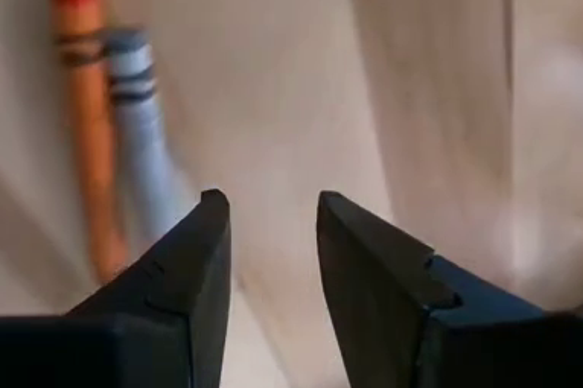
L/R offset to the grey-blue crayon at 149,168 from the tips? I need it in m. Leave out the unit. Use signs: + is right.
-0.030

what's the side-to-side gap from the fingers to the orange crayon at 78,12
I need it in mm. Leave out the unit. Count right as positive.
-39

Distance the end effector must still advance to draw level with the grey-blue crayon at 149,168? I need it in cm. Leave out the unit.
0.5

